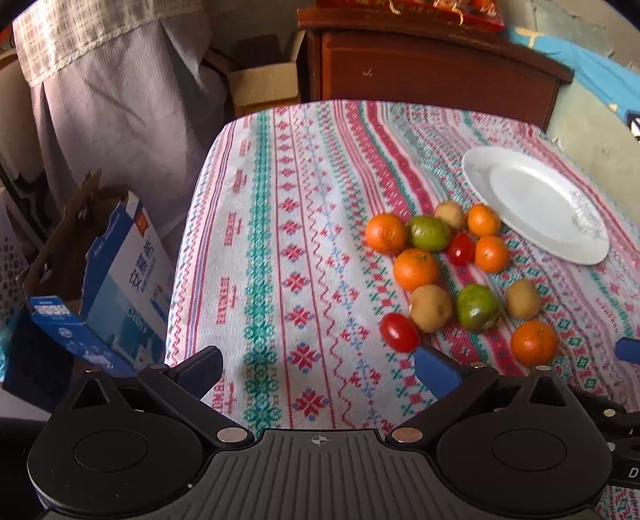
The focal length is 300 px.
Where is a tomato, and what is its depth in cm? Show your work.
Location: (399, 331)
Edge pixels: (387, 343), (412, 321)
Span in the image = √((412 - 387)² + (343 - 321)²) = 33 px
Physical span ≈ 1.9 cm
Depth = focal length × physical span / span in the image = 300 × 1.9 / 33 = 17.3 cm
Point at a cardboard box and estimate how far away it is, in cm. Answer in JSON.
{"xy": [99, 284], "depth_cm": 31.5}
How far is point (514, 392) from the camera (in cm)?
7.6
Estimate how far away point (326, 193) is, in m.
0.269
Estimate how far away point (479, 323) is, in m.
0.164
